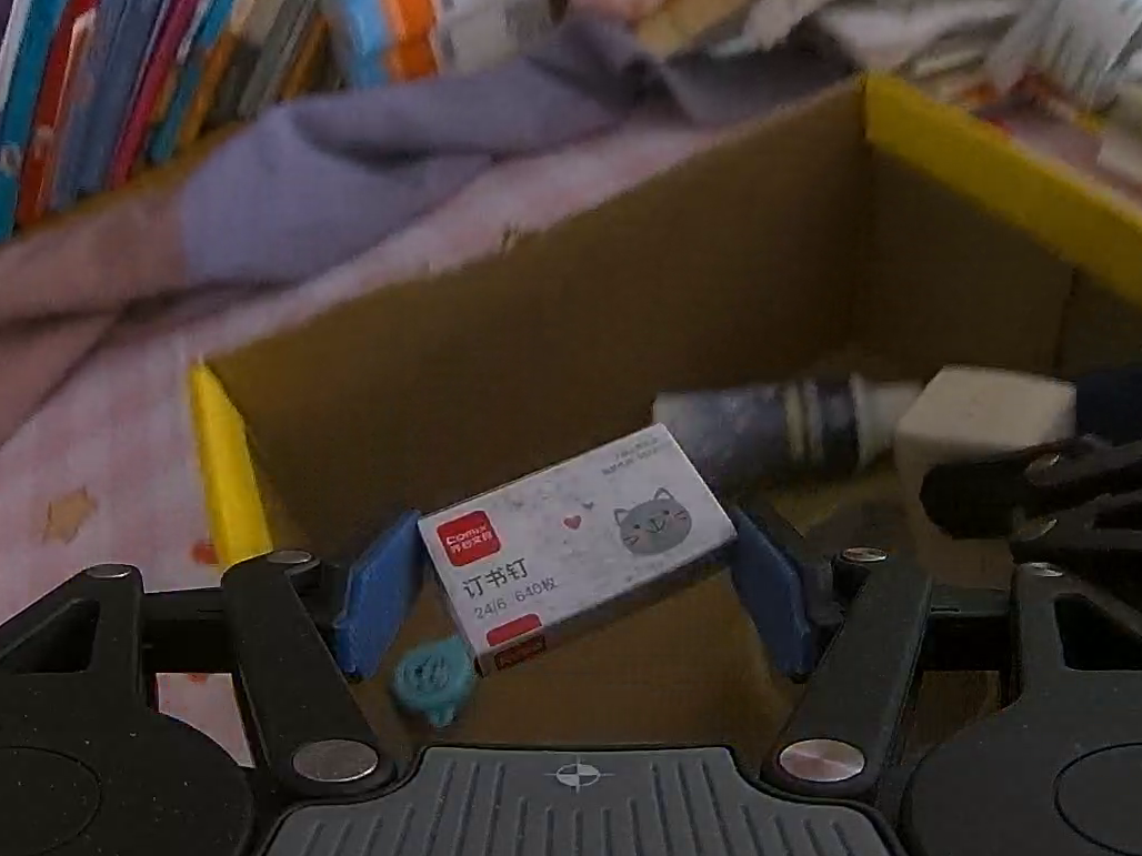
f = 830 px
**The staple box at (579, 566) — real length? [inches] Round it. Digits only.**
2

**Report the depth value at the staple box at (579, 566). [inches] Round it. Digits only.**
5

